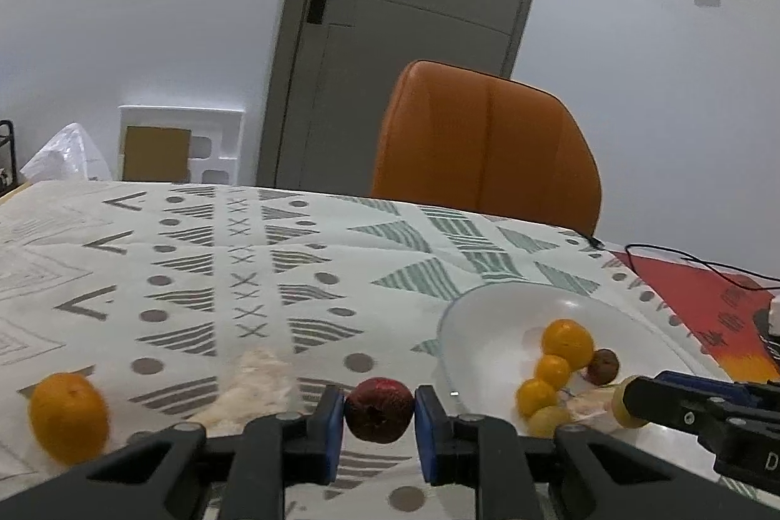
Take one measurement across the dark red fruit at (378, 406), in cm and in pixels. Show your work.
True size ≈ 2.1 cm
Opposite edges: (372, 442), (384, 377)
Apparent size = sqrt((384 - 372)^2 + (442 - 377)^2) = 66 px
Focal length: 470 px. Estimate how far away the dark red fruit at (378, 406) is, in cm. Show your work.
Depth = focal length * true size / apparent size = 470 * 2.1 / 66 = 15.0 cm
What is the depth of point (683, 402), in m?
0.155
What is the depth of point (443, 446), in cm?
10.1
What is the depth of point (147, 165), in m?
1.451
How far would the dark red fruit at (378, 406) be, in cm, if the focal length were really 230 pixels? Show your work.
Depth = focal length * true size / apparent size = 230 * 2.1 / 66 = 7.3 cm
